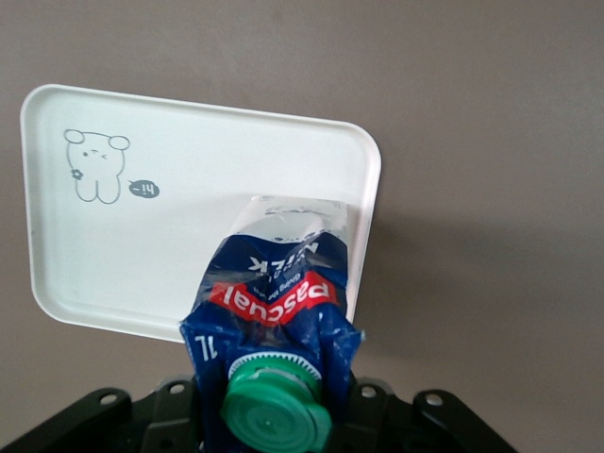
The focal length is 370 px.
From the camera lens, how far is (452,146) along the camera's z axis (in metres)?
0.300

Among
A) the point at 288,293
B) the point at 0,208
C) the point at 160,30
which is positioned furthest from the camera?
the point at 0,208

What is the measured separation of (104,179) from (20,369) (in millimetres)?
241

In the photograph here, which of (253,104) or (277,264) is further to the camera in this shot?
(253,104)

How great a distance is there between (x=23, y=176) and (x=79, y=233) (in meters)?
0.073

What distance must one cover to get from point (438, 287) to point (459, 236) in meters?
0.050

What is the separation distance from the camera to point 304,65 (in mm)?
294

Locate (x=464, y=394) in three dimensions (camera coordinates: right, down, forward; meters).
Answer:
(0.157, 0.163, 0.354)

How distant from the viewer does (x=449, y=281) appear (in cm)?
32.8

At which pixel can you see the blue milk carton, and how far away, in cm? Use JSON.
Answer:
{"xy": [274, 292], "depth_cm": 13.4}

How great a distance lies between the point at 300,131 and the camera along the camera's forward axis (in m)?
0.305

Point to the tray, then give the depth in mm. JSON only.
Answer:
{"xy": [190, 255], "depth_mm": 341}

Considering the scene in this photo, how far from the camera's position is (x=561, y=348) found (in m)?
0.334

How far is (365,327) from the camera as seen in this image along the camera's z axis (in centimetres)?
34.5

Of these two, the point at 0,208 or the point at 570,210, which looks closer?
the point at 570,210

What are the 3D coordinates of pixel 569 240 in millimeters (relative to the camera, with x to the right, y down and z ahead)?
(227, 10, 310)

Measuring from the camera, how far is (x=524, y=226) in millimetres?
311

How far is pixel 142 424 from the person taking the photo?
105 mm

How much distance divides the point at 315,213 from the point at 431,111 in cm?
15.8
